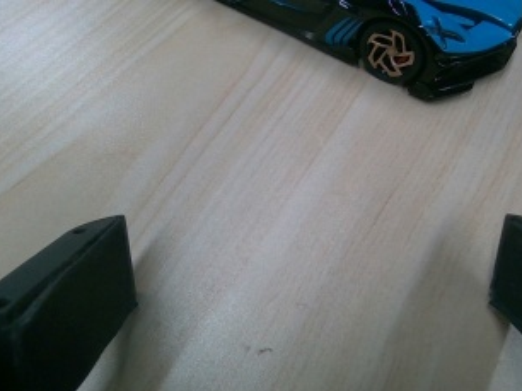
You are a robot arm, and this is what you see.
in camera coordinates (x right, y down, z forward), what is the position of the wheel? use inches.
(1.5, -2.0, 4.8)
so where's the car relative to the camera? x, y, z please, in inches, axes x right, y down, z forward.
(1.9, -2.0, 4.5)
